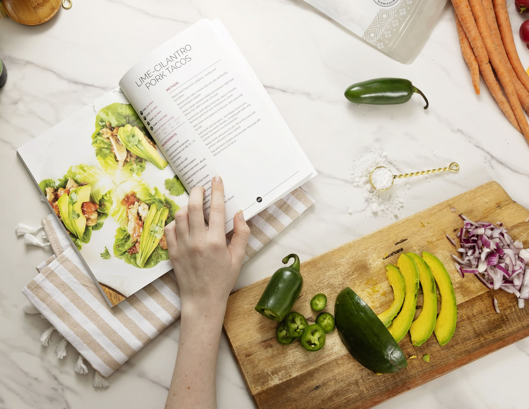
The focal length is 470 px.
Operator: How far does the striped kitchen towel lie from the point of view of this shot in cm?
Robot: 65.7
Operator: How far back from the lens is the orange carrot seen at (468, 56) in cm?
Robot: 71.6
Operator: I'd like the distance from the camera to the cookbook page seen at (107, 193). I need it in cm.
Robot: 64.5
Operator: Give me the depth of the open cookbook. I need it in cm.
Robot: 65.6
Operator: How far into the scene is the avocado slice seen at (428, 304), counting from the camera in cm?
Robot: 66.1
Operator: Guess how far the gold measuring spoon is from the lens. I need it in cm.
Robot: 69.3
